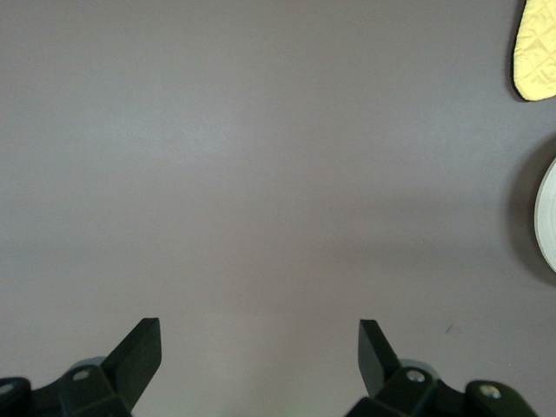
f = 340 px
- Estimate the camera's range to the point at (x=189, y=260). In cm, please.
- 62.0 cm
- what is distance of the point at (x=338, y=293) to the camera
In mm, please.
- 622 mm
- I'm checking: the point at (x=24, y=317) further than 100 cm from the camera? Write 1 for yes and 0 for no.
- 0
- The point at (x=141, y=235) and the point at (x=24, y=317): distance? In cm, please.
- 29.1 cm
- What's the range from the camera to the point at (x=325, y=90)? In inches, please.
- 22.4 in
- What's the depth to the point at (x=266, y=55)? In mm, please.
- 562 mm
